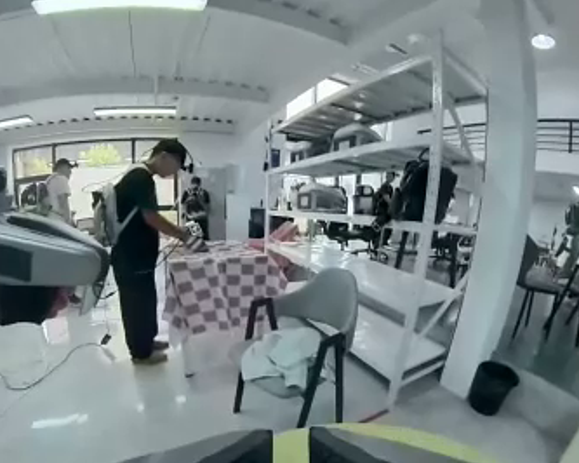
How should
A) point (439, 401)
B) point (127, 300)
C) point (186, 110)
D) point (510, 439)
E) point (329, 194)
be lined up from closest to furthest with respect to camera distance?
point (510, 439), point (439, 401), point (127, 300), point (329, 194), point (186, 110)

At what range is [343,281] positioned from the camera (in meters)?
1.158

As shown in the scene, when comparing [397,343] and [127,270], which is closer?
[127,270]

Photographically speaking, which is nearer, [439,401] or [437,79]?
[437,79]

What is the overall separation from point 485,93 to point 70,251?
6.616 feet

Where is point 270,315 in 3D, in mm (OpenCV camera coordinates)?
(-99, 422, 1273)

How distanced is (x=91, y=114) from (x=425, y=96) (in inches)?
207.91

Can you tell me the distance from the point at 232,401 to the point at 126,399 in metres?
0.682

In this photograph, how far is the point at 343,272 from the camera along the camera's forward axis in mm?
1186

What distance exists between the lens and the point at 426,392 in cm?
136.1

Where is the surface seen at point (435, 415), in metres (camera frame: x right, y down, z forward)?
(0.874, 1.029, 1.159)

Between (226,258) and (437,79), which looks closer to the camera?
(437,79)

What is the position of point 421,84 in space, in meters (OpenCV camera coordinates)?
(0.769, -0.916, 1.459)

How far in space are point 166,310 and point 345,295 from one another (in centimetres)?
100.5

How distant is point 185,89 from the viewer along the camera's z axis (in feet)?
11.830

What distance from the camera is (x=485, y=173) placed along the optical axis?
1.306m

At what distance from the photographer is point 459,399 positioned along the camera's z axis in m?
1.265

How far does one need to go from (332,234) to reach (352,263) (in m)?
1.852

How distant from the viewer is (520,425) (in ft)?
3.144

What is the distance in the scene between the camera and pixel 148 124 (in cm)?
489.8

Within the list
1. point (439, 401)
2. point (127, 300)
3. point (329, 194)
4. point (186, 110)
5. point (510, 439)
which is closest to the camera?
point (510, 439)

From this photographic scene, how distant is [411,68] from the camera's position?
50.49 inches

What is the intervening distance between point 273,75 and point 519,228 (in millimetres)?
3549
